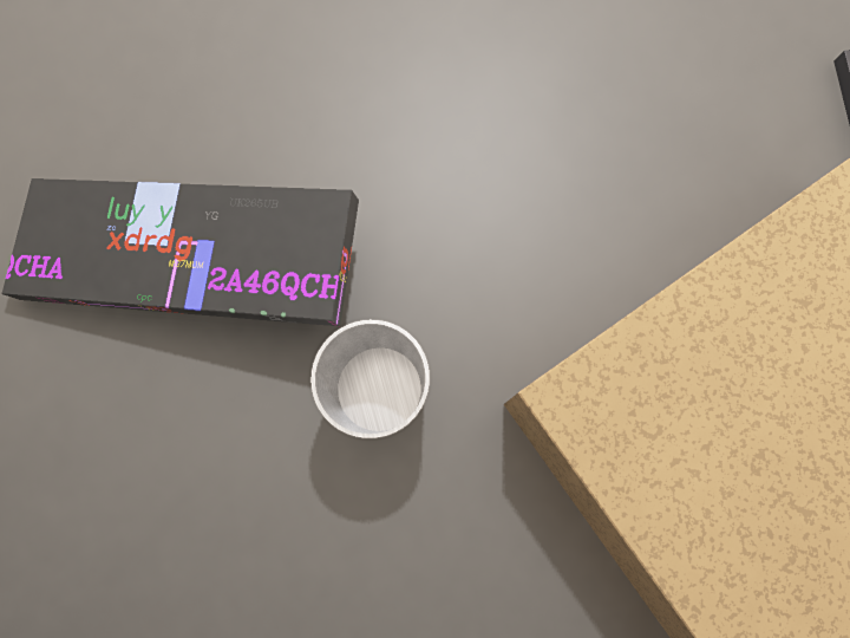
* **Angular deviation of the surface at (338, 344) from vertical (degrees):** 3
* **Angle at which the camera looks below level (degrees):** 78
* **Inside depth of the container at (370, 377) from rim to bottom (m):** 0.056
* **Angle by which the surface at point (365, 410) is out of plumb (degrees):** 90
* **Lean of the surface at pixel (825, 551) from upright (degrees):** 90
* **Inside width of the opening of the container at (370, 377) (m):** 0.057
